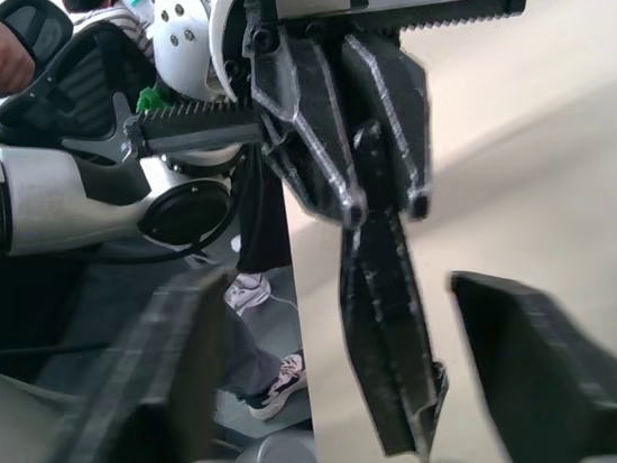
The distance from the camera to pixel (130,462) is 64 millimetres.
Seen from the camera, pixel (95,109) lies at a depth of 1178 millimetres.
Measured from the camera, the closer of pixel (370,166) and pixel (565,109) is pixel (370,166).
By my estimate, pixel (20,159) is 277 millimetres from the camera.
Pixel (315,415) has a depth from the camera of 291 millimetres.
The image puts pixel (136,210) at a depth of 306 millimetres.
Between pixel (95,109) and pixel (130,462), the distance is 1292 millimetres.
